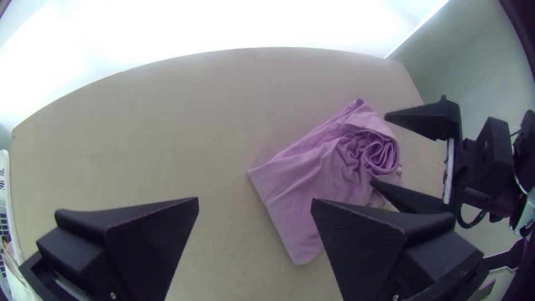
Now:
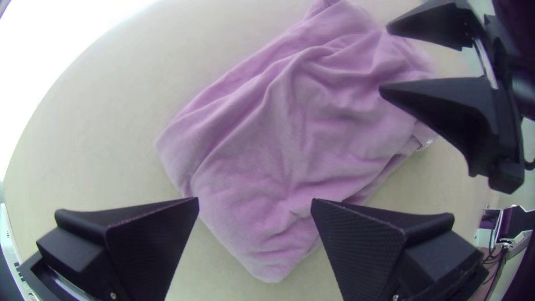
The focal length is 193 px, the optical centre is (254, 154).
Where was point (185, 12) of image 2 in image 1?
[271, 79]
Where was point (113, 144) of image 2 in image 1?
[208, 158]
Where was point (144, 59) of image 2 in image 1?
[240, 104]
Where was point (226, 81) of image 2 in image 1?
[298, 146]
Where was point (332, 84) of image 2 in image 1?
[349, 163]
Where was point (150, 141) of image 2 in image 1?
[241, 166]
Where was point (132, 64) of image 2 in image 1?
[229, 103]
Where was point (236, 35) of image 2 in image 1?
[302, 114]
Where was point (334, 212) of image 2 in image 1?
on the gripper
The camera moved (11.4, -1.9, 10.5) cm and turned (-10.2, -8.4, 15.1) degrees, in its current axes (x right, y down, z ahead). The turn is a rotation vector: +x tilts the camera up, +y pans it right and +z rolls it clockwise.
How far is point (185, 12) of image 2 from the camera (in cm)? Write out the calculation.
Same point in image 1: (271, 79)
Lens distortion: too large to triangulate
Depth ≈ 17.6 cm
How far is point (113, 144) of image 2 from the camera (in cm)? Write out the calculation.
Same point in image 1: (208, 158)
Lens distortion: too large to triangulate
Depth ≈ 15.4 cm
